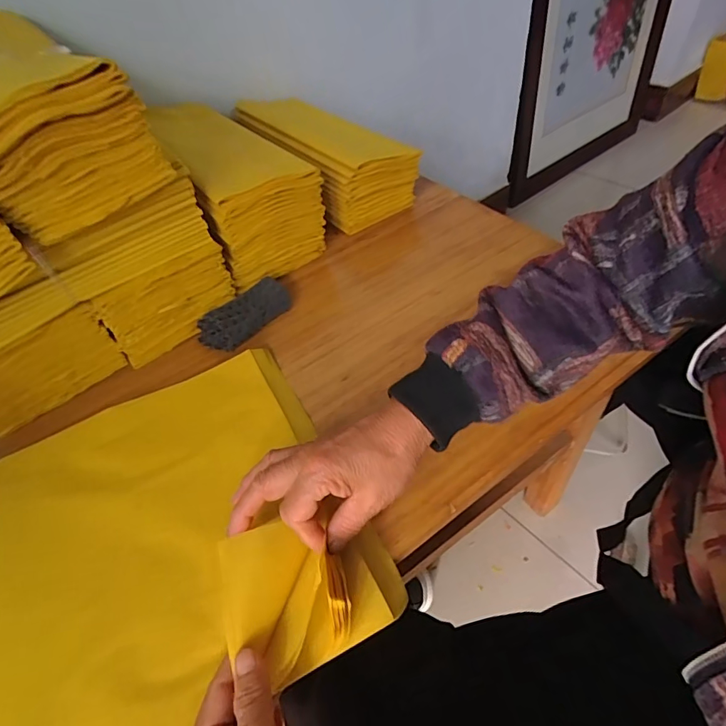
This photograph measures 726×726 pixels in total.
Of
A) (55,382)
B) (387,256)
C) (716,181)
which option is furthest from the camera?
(387,256)

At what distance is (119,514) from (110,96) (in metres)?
0.333

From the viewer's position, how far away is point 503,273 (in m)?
0.550

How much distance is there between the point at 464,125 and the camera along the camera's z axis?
3.769ft

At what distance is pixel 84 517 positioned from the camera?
37.7 centimetres

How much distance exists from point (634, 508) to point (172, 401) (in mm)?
523

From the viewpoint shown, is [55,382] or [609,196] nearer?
[55,382]

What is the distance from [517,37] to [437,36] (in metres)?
0.307

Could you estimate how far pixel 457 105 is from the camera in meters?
1.094

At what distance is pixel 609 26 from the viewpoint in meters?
1.393

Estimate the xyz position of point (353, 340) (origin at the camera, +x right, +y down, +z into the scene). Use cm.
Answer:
(-1.1, -2.5, 50.2)

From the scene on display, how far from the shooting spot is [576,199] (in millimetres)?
1678

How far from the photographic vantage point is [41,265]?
0.418 meters

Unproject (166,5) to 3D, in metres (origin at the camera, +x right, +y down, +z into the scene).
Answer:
(-0.156, -0.285, 0.366)

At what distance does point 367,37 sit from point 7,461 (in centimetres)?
76.2

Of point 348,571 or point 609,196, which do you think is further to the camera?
point 609,196

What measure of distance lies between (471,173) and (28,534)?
1.261 m

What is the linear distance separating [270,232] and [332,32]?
32.4 cm

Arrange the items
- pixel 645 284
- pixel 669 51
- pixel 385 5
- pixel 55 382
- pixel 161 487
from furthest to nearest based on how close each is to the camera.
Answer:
pixel 669 51, pixel 385 5, pixel 55 382, pixel 161 487, pixel 645 284

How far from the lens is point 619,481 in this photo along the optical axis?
2.756 ft

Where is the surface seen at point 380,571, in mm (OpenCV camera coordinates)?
(13, 155, 333)

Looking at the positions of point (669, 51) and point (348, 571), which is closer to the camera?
point (348, 571)

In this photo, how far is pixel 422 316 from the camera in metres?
0.516
